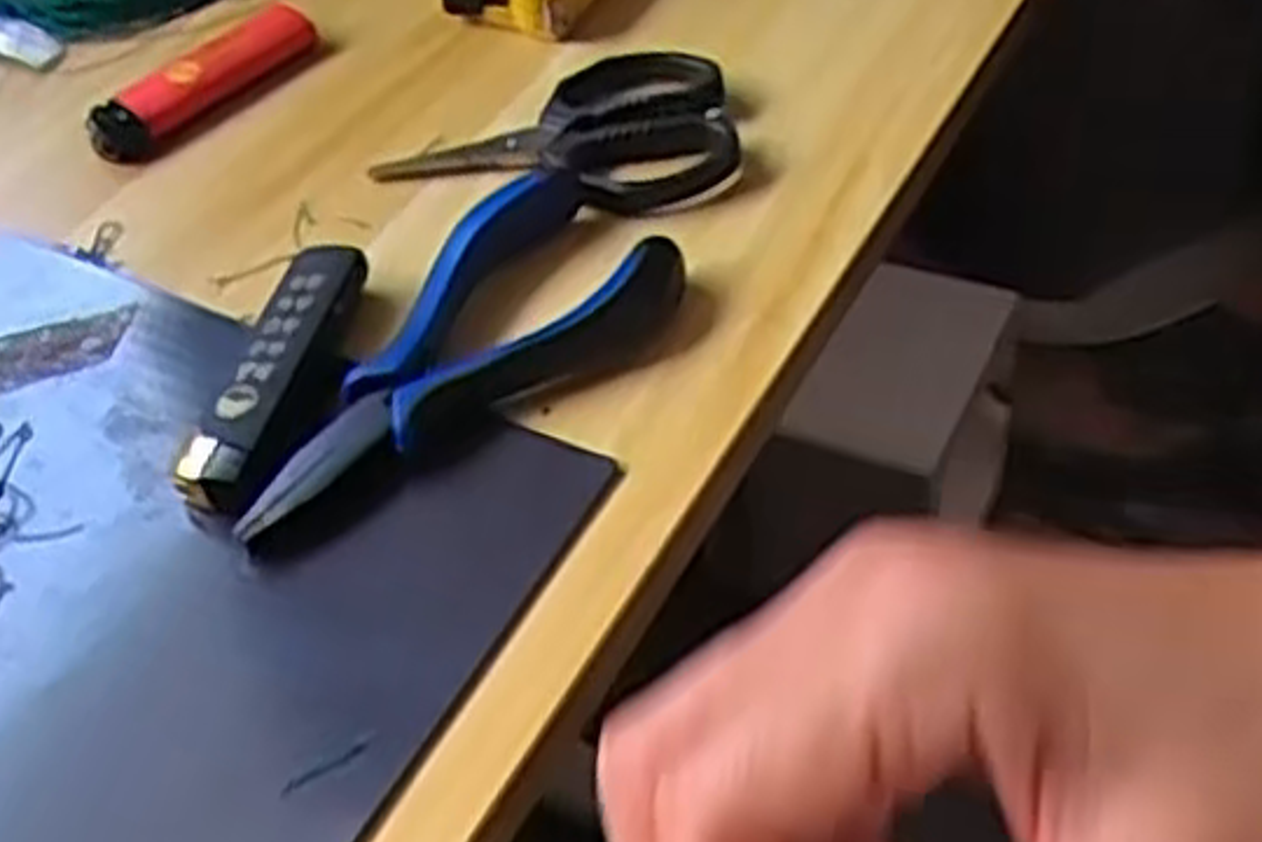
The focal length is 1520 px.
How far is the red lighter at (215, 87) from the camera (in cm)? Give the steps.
Edges: (93, 149), (307, 16)
True size ≈ 7.7 cm
Size in the image = √((307 − 93)² + (149 − 16)²) = 252 px
Distance from the camera = focal length × true size ÷ size in the image = 1520 × 7.7 ÷ 252 = 46.4 cm
